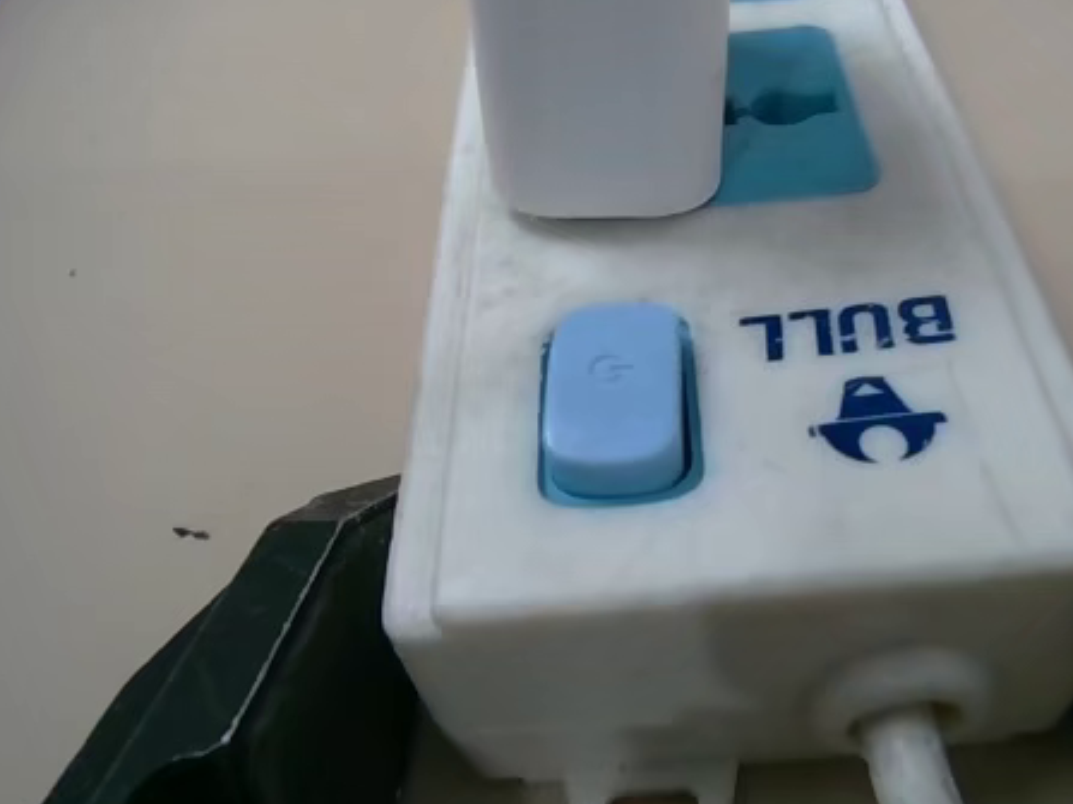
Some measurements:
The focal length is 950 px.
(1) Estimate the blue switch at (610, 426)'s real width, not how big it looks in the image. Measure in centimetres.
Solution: 1.1
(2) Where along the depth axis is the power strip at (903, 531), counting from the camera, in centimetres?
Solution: 6.7
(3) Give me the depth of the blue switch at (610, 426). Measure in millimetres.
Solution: 72
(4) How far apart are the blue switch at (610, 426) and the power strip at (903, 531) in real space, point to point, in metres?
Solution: 0.023
